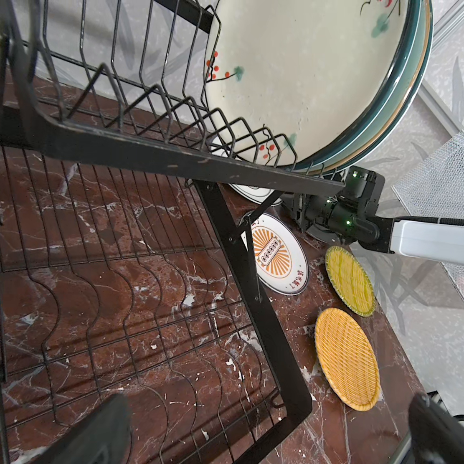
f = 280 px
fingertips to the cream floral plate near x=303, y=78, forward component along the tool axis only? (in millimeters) 221
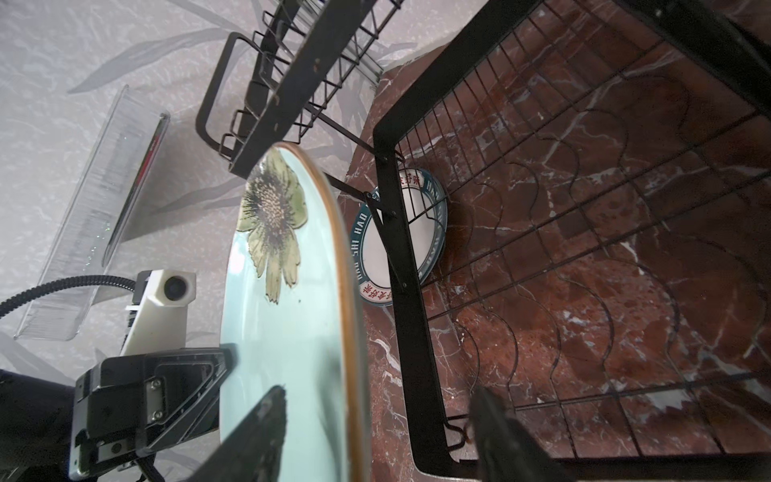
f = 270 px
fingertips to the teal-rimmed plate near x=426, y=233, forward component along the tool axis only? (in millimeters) 267
